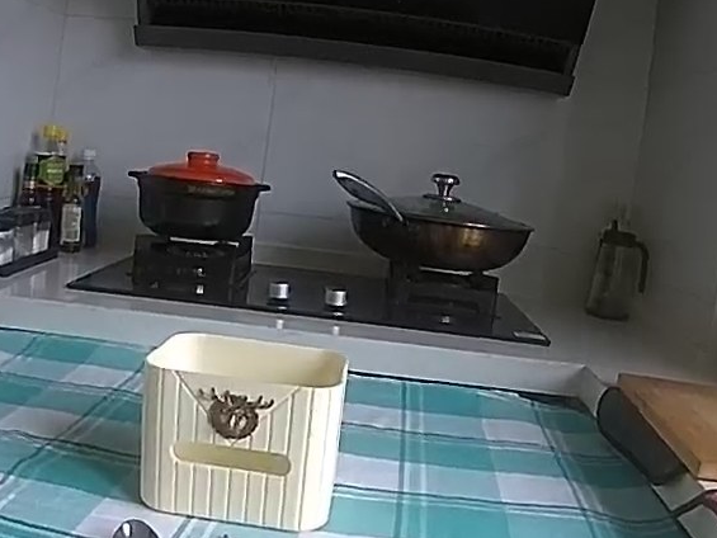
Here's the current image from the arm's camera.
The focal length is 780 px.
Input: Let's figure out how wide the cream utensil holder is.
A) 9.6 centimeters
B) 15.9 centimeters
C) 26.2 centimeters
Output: B) 15.9 centimeters
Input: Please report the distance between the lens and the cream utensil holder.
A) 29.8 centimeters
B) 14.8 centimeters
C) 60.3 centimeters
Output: C) 60.3 centimeters
